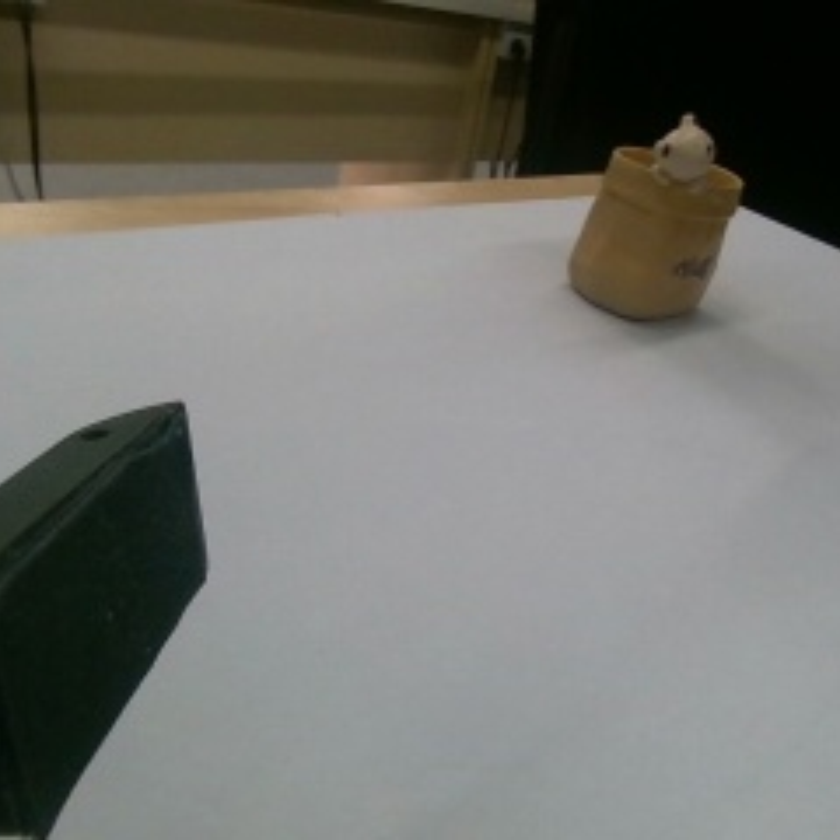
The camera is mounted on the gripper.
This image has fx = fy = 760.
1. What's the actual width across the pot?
7.5cm.
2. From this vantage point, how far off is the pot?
39.7cm.
